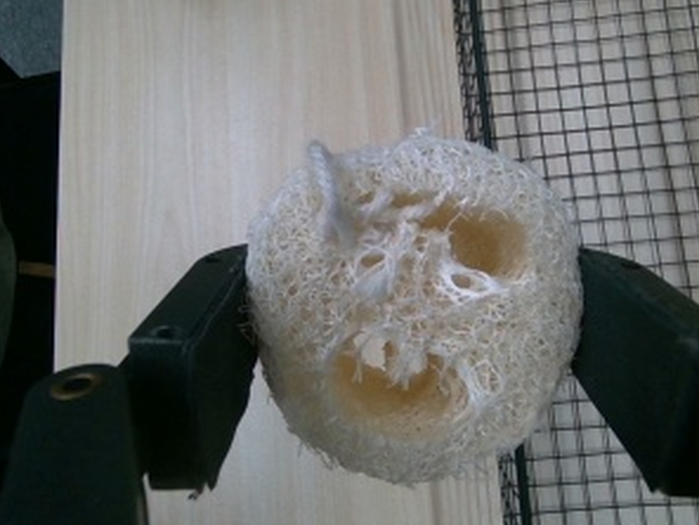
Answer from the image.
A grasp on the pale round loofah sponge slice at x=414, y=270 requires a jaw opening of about 0.05m.
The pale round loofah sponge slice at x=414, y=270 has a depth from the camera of 0.07m.
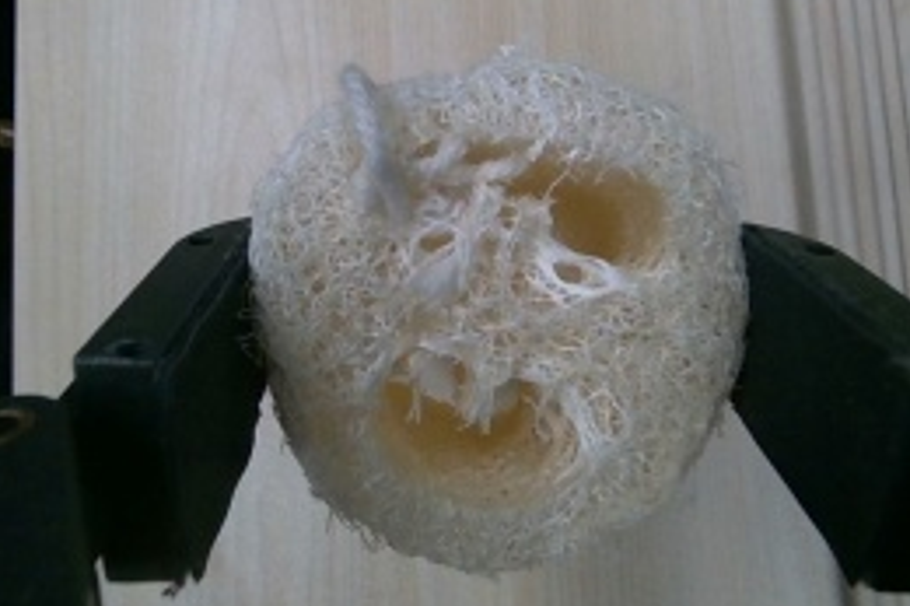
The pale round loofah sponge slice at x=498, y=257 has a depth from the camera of 0.07m.
